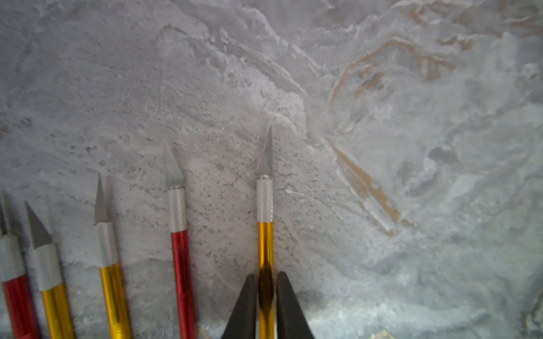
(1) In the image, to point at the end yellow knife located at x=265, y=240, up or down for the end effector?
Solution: up
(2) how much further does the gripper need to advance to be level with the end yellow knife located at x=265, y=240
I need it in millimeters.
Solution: ~8 mm
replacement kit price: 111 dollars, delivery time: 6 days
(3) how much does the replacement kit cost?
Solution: 111 dollars
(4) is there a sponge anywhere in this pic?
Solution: no, there isn't one
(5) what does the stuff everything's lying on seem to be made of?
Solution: it looks like grey marbled stone, or something made to look like it.
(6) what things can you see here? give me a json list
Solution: ["red craft knives", "yellow craft knives", "grey marbled surface", "black gripper fingers"]
